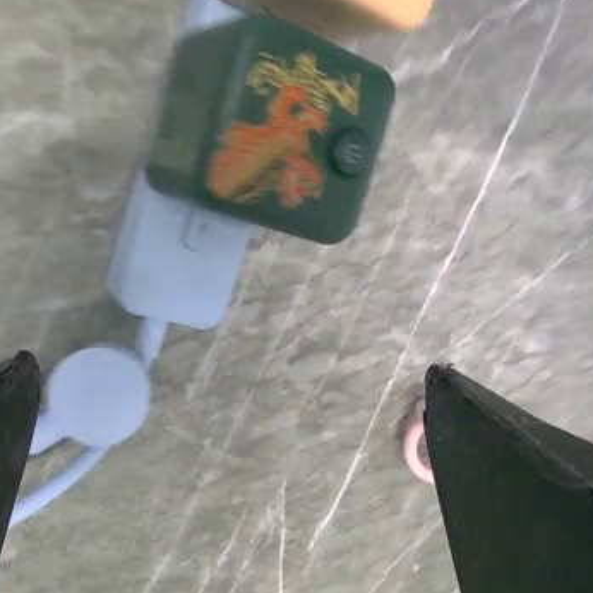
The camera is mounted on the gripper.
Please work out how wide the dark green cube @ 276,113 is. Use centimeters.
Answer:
6.9
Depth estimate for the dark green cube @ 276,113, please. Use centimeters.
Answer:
18.9
